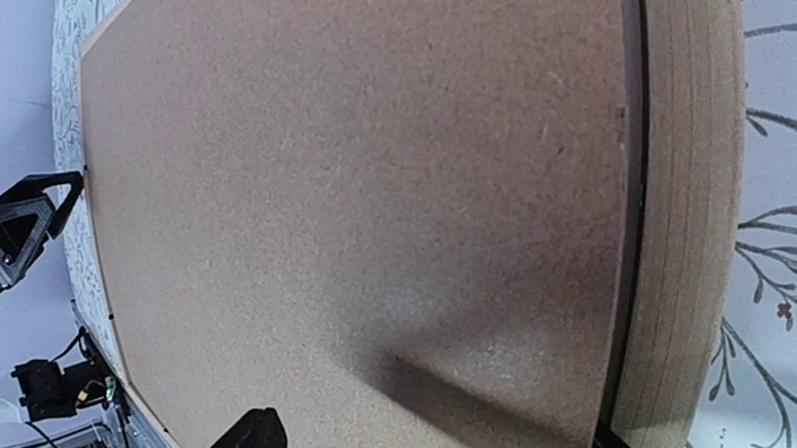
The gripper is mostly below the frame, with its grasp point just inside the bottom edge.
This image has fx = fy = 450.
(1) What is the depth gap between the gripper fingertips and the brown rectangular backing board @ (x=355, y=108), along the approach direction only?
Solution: 43 mm.
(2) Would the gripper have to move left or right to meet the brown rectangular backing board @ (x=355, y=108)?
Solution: My answer: left.
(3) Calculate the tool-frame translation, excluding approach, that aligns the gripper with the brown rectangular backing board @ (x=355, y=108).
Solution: Go 14 mm left and 62 mm up.
